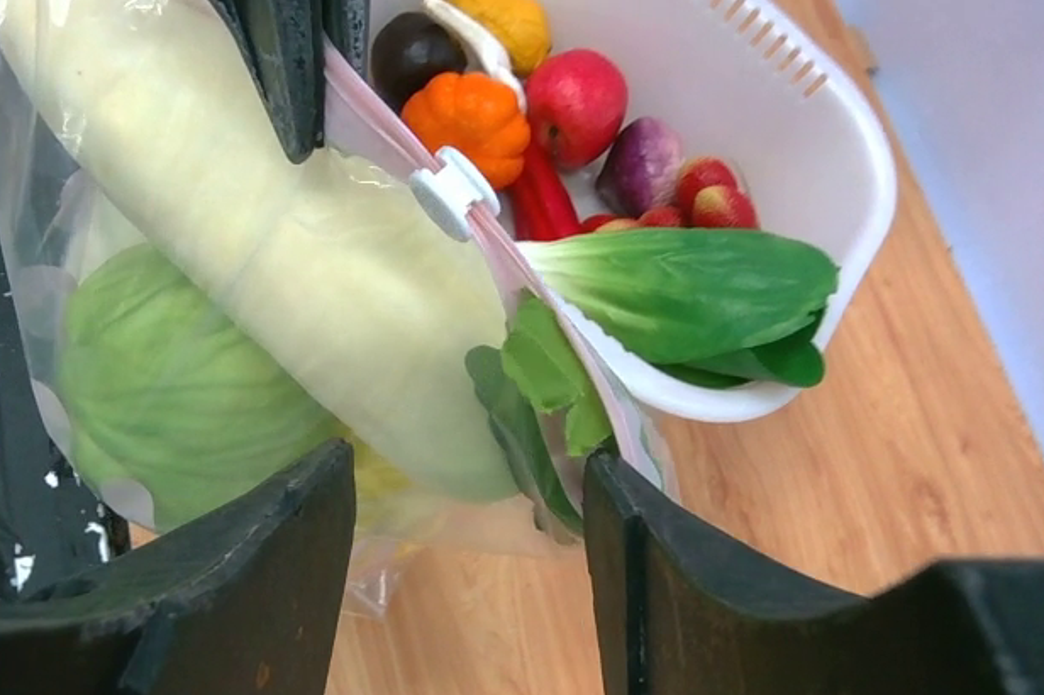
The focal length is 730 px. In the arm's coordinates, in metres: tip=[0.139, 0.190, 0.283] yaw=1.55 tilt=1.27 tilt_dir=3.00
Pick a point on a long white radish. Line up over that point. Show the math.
Long white radish: at (305, 241)
Where the gripper would land: (425, 491)
Offset right in the image ≈ -0.036 m
Offset up in the image ≈ 0.050 m
Image right, in the arm's axes = (cos(yaw), sin(yaw)) = (cos(1.55), sin(1.55)) = (0.021, 1.000)
Image up, in the arm's axes = (-sin(yaw), cos(yaw)) = (-1.000, 0.021)
Move = offset right * image right + offset up * image up = -0.036 * (0.021, 1.000) + 0.050 * (-1.000, 0.021) = (-0.051, -0.035) m
New position = tip + move = (0.139, 0.190) + (-0.051, -0.035) = (0.088, 0.155) m
Distance to move = sqrt((-0.051)^2 + (-0.035)^2) = 0.062 m
Already lined up (within 0.02 m)? 0.062 >= 0.02, so no
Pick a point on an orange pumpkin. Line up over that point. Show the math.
Orange pumpkin: at (460, 112)
Where the gripper would land: (425, 491)
Offset right in the image ≈ 0.055 m
Offset up in the image ≈ 0.266 m
Image right, in the arm's axes = (cos(yaw), sin(yaw)) = (cos(1.55), sin(1.55)) = (0.021, 1.000)
Image up, in the arm's axes = (-sin(yaw), cos(yaw)) = (-1.000, 0.021)
Move = offset right * image right + offset up * image up = 0.055 * (0.021, 1.000) + 0.266 * (-1.000, 0.021) = (-0.265, 0.061) m
New position = tip + move = (0.139, 0.190) + (-0.265, 0.061) = (-0.126, 0.251) m
Distance to move = sqrt((-0.265)^2 + 0.061^2) = 0.272 m
Already lined up (within 0.02 m)? 0.272 >= 0.02, so no
